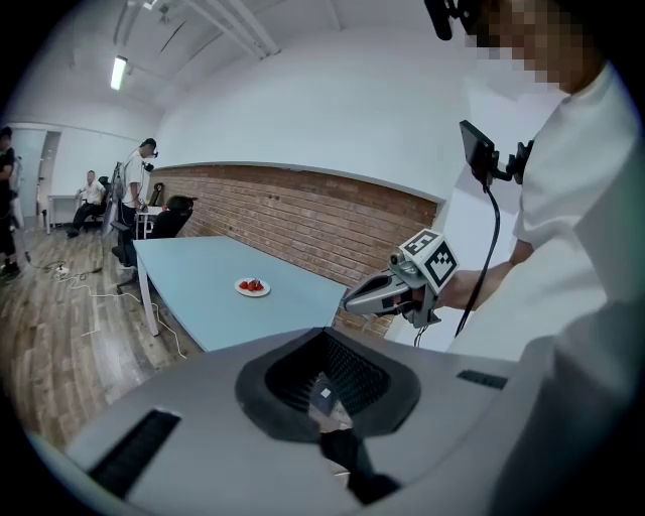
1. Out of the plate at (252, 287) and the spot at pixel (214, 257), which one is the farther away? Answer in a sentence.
Of the plate at (252, 287) and the spot at pixel (214, 257), the camera is farther from the spot at pixel (214, 257).
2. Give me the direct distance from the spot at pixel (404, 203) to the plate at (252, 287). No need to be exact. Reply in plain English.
Straight-line distance, the spot at pixel (404, 203) to the plate at (252, 287): 92 cm.
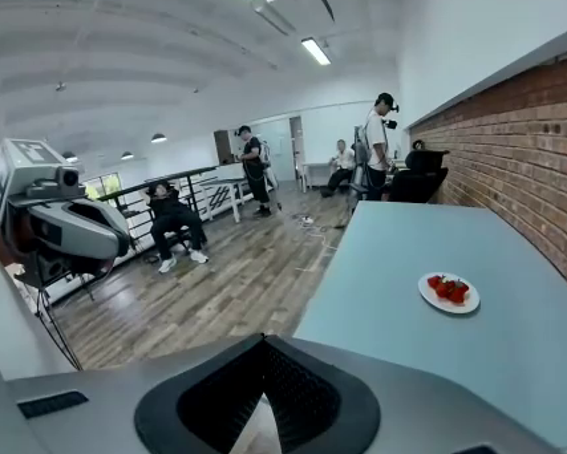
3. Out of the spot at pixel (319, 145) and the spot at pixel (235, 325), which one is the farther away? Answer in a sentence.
Of the spot at pixel (319, 145) and the spot at pixel (235, 325), the camera is farther from the spot at pixel (319, 145).
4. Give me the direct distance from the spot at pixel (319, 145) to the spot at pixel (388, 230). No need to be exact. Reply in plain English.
Straight-line distance, the spot at pixel (319, 145) to the spot at pixel (388, 230): 436 cm.
